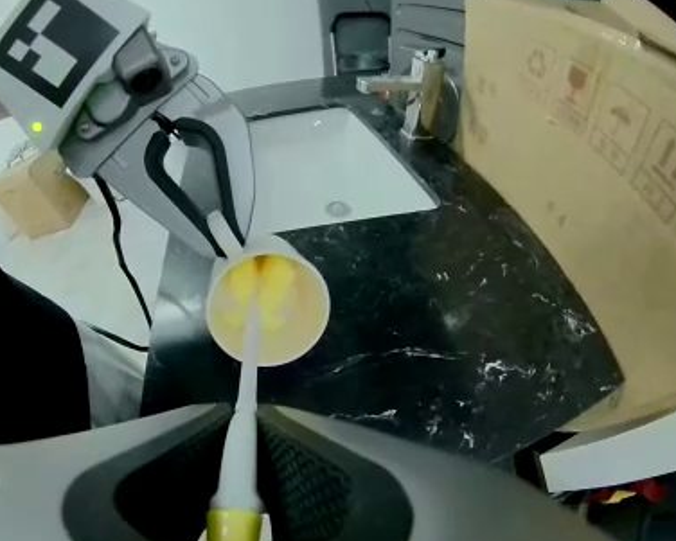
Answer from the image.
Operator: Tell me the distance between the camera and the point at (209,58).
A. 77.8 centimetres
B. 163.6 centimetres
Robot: B. 163.6 centimetres
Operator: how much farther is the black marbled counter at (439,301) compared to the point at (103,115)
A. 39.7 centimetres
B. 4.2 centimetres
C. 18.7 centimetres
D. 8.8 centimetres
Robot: C. 18.7 centimetres
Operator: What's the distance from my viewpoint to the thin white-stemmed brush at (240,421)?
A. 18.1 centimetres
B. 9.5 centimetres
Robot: B. 9.5 centimetres
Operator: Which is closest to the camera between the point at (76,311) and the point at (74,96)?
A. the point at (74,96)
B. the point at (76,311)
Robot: A. the point at (74,96)
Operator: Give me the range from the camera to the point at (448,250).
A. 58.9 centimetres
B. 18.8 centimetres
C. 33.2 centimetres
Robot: C. 33.2 centimetres
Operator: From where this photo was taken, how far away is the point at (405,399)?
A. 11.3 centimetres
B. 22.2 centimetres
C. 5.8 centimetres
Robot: B. 22.2 centimetres
